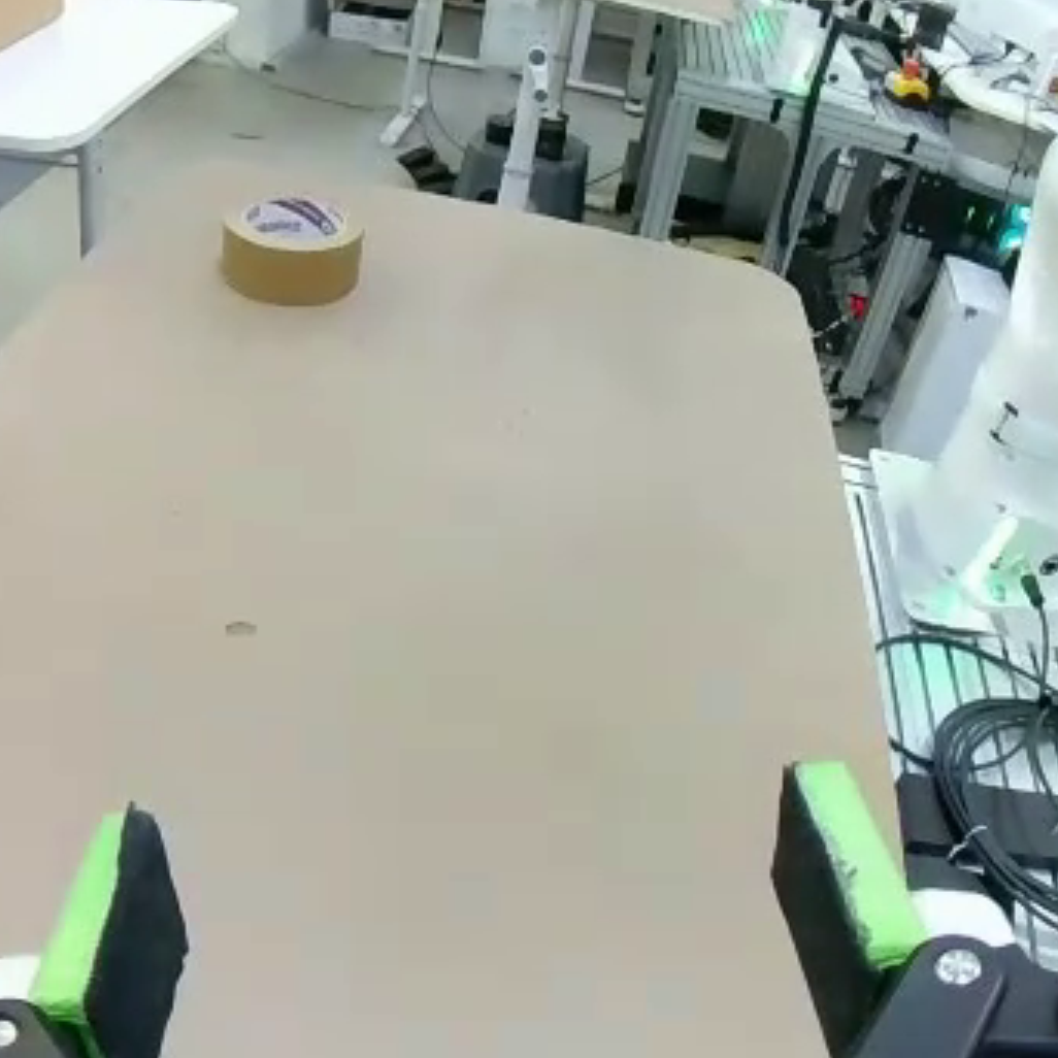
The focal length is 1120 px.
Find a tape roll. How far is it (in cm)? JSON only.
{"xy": [292, 249], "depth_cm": 82.2}
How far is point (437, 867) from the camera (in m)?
0.479
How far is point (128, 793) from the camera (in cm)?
48.8
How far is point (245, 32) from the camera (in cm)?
404.3
